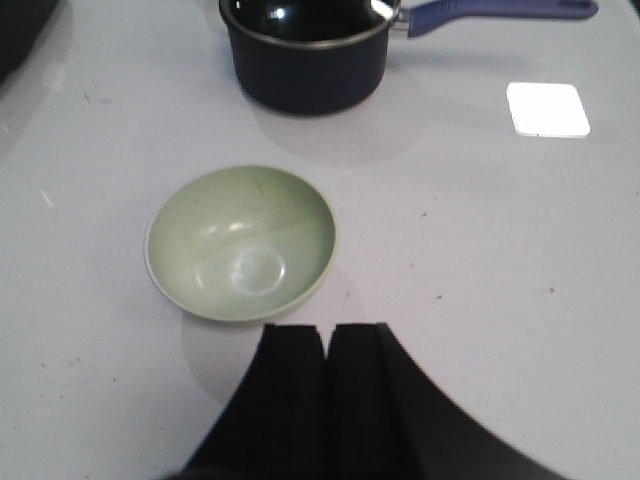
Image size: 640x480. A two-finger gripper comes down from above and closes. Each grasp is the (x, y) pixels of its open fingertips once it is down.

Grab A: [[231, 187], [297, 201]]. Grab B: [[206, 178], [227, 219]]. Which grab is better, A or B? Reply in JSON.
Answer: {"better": "B", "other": "too_narrow"}

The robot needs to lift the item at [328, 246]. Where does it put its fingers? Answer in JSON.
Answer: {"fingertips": [[134, 248], [196, 250]]}

